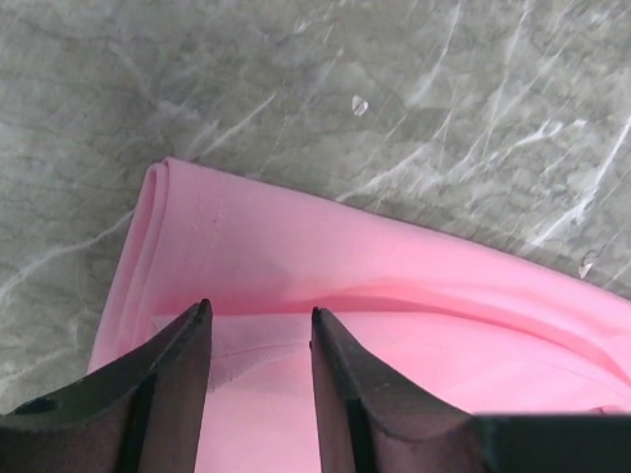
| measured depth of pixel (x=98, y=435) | 6 cm |
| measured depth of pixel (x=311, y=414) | 23 cm |
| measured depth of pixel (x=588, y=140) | 25 cm |
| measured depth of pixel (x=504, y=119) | 22 cm |
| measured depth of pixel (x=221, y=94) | 16 cm |
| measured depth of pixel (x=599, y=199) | 27 cm |
